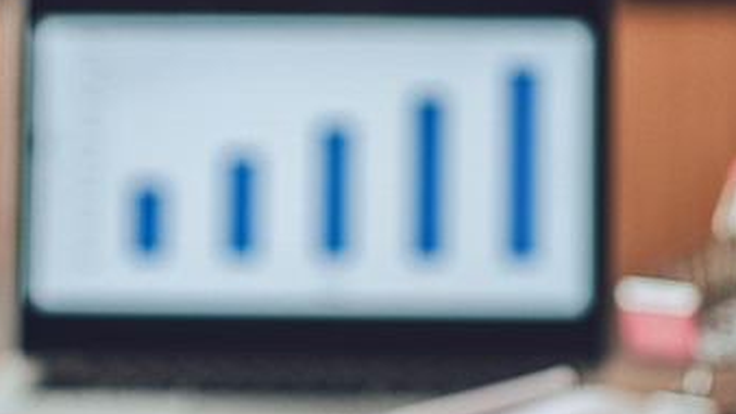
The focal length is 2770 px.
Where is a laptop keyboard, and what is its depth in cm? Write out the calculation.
Pixel: (281, 371)
Opposite edges: (46, 371), (547, 367)
Size in pixels = sqrt((547 - 46)^2 + (371 - 367)^2) = 501 px
Physical size ≈ 27.2 cm
Depth = focal length * physical size / size in pixels = 2770 * 27.2 / 501 = 150.4 cm
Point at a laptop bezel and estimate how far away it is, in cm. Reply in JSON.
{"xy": [295, 1], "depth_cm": 158.4}
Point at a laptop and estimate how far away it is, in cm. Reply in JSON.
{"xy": [286, 197], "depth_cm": 156.5}
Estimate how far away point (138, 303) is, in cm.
155.9
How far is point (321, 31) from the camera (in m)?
1.577
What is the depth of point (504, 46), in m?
1.567
